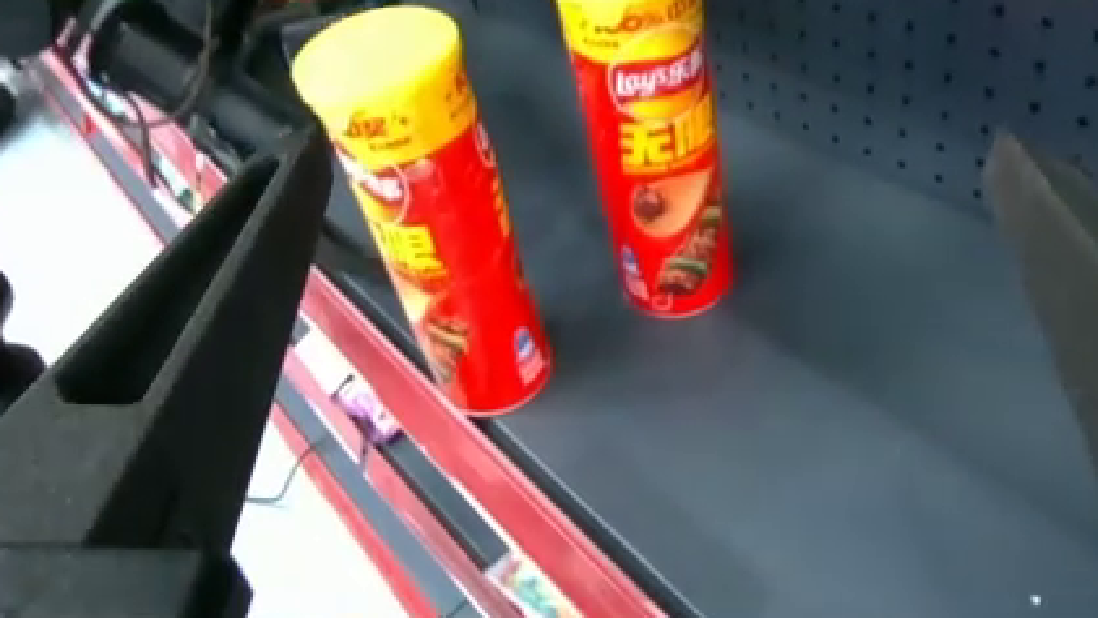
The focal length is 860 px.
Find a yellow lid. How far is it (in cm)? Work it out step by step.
Position in the image: (379, 82)
Opposite edges: (313, 110), (459, 62)
Size in pixels = sqrt((459 - 313)**2 + (110 - 62)**2) = 154 px
Physical size ~ 5.7 cm
Distance from the camera = focal length * physical size / size in pixels = 860 * 5.7 / 154 = 31.8 cm
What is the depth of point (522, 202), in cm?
58.8
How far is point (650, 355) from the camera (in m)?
0.462
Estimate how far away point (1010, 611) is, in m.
0.333
